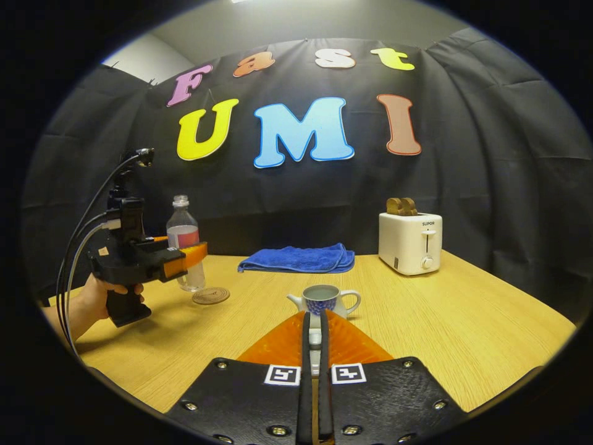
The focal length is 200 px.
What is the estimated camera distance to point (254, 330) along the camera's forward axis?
26.8cm

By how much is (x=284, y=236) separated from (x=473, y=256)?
2.369 ft

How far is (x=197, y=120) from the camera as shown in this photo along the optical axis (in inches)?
27.24

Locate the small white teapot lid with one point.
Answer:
(315, 339)

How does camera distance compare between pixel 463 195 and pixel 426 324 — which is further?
pixel 463 195

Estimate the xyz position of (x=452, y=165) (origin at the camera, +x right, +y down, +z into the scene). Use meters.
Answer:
(0.584, -0.256, 0.540)

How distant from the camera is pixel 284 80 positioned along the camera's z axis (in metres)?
0.656

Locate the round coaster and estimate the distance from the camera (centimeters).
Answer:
(210, 295), 39.8 centimeters

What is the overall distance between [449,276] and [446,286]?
61mm

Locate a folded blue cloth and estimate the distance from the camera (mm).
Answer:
[299,258], 579 mm

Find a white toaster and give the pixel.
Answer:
(411, 242)

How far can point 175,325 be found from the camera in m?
0.263

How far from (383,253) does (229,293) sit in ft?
1.484

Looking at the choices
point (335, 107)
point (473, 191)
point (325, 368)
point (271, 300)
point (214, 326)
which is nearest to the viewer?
point (325, 368)

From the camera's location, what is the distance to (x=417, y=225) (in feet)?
1.273

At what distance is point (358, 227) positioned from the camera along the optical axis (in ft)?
2.135

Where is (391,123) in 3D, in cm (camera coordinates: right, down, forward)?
(34.9, -43.4, 59.4)

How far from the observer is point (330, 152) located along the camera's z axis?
2.083ft

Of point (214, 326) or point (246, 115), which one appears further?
point (246, 115)

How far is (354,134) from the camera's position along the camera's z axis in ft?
2.030

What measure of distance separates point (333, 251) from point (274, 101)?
2.308ft

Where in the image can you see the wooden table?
(472, 321)

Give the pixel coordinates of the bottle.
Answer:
[183, 232]
